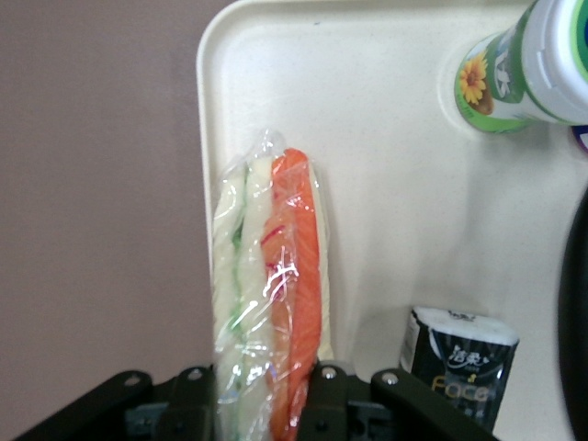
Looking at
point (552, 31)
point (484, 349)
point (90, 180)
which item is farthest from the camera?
point (90, 180)

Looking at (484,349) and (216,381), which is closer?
(216,381)

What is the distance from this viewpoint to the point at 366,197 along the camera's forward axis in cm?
20.3

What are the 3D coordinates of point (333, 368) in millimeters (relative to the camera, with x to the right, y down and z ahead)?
(11, 47, 111)

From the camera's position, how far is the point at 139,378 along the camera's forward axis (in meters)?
0.106

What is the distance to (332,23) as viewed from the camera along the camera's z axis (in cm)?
18.6

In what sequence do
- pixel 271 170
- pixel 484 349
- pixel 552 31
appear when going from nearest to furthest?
pixel 552 31 → pixel 271 170 → pixel 484 349

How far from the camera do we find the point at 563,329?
0.214 meters

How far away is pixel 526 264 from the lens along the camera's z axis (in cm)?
20.8

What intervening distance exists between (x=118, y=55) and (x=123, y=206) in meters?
0.085

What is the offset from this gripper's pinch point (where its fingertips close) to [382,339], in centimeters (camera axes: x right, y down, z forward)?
(6.2, 2.0, 6.3)

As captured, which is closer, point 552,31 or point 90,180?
point 552,31

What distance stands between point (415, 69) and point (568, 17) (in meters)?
0.086

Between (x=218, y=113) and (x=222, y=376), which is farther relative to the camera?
(x=218, y=113)

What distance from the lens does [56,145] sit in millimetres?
205

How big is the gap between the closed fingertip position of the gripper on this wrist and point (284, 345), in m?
0.038

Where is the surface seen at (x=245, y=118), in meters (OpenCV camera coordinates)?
(-0.029, -0.057, 0.197)

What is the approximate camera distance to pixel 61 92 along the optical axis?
20.0 cm

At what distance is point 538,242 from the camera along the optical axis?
0.205 meters

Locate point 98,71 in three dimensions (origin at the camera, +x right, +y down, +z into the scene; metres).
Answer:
(-0.112, -0.084, 0.197)

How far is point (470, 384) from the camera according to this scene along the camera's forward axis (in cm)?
18.9

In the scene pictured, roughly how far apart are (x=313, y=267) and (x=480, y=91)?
0.120 metres

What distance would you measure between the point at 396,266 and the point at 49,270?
0.700 ft

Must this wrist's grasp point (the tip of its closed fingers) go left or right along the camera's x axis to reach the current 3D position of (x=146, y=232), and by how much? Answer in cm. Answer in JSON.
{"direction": "left", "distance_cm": 8.1}

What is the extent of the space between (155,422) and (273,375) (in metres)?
0.041

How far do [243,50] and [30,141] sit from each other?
136 millimetres

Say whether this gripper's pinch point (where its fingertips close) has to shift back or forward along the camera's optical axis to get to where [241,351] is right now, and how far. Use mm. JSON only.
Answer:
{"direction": "back", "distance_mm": 37}
